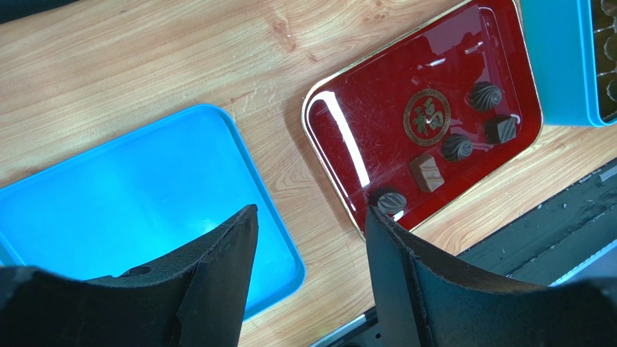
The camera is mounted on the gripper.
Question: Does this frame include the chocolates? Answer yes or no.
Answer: Yes.

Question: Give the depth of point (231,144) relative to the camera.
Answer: Approx. 0.257 metres.

